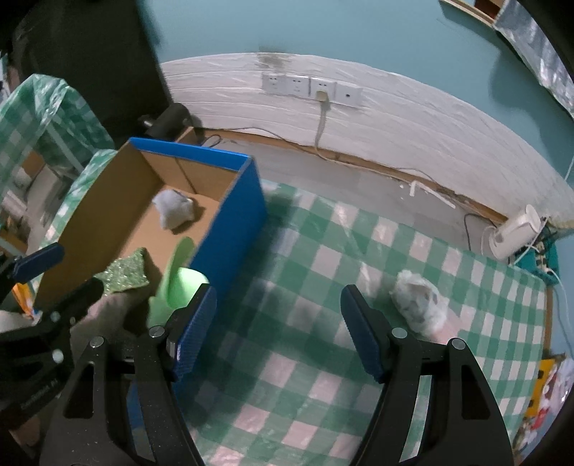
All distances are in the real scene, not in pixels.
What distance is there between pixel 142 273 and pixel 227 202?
0.16 meters

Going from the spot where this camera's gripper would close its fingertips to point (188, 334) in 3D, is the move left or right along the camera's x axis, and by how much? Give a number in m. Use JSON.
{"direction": "left", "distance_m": 0.036}

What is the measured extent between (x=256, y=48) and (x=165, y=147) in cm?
57.9

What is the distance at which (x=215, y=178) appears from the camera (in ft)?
0.87

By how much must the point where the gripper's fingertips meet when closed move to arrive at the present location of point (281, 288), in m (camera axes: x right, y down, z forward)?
(0.003, 0.027, 0.114)

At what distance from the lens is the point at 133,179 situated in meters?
0.30

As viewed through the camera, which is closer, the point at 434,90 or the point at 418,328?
the point at 418,328

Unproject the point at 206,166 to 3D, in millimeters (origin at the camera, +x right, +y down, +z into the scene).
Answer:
(-86, -78, 248)

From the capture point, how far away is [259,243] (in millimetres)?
281

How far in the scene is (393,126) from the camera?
0.62 meters

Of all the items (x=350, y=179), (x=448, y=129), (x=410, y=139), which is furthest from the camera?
(x=350, y=179)

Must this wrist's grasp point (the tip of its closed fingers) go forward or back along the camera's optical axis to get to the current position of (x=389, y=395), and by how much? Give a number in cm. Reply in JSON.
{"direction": "back", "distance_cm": 8.5}

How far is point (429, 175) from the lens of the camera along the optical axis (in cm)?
70.6

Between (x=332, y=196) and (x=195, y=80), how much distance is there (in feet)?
2.44

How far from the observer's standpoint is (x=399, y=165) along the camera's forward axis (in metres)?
0.75

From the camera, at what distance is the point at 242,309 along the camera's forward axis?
23.9 centimetres

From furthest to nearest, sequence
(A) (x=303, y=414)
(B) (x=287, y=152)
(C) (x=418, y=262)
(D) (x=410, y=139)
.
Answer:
(B) (x=287, y=152) → (D) (x=410, y=139) → (C) (x=418, y=262) → (A) (x=303, y=414)

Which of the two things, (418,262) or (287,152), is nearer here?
(418,262)

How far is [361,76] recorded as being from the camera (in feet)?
1.69

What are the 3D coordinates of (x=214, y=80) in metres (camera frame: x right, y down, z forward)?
(-0.251, -0.600, 0.700)

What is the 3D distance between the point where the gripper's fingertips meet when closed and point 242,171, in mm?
116

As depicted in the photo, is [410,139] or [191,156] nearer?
[191,156]

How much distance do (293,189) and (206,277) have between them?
0.580ft

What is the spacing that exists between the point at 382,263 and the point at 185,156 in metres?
0.28

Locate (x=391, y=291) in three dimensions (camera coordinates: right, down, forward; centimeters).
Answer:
(14.1, 7.3, 24.1)

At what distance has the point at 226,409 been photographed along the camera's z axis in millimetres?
182

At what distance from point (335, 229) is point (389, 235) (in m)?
0.07
